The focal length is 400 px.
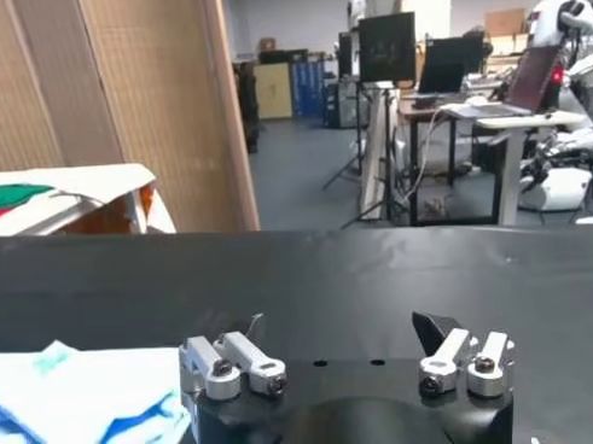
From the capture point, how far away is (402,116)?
215.5 centimetres

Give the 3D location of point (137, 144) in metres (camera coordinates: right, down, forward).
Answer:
(-0.741, -0.362, 1.908)

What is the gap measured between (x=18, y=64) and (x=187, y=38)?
2.888ft

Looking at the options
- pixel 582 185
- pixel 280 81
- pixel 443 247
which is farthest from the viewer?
pixel 280 81

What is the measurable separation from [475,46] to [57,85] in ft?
10.976

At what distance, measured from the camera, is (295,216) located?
3.047 meters

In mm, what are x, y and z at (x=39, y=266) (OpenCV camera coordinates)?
(-399, 69, 639)

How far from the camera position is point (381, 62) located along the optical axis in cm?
206.8

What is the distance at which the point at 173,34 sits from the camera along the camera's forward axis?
180.6cm

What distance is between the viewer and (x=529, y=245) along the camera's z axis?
0.524 metres

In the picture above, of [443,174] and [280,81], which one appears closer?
[443,174]

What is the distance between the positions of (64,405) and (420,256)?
1.390ft

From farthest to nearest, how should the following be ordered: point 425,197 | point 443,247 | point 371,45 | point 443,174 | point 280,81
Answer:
point 280,81, point 443,174, point 425,197, point 371,45, point 443,247

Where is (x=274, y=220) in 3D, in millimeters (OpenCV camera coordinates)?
(-159, -12, 3044)

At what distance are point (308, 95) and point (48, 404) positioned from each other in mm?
6900

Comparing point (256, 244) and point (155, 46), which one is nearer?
point (256, 244)

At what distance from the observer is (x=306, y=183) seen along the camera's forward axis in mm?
3799

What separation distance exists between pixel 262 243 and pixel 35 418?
363mm

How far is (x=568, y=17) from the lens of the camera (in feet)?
6.983

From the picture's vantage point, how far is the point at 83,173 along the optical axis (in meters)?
1.209

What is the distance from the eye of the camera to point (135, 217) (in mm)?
1327

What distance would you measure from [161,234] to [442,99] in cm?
218.3
